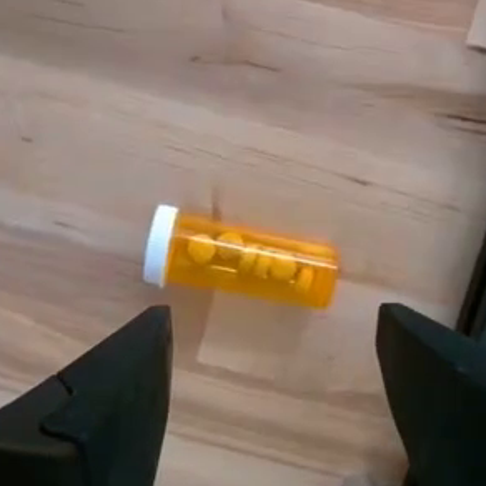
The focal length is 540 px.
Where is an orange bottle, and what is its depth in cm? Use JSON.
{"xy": [247, 260], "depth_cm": 18.6}
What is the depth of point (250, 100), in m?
0.193
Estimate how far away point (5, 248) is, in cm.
20.3
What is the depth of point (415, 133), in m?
0.191
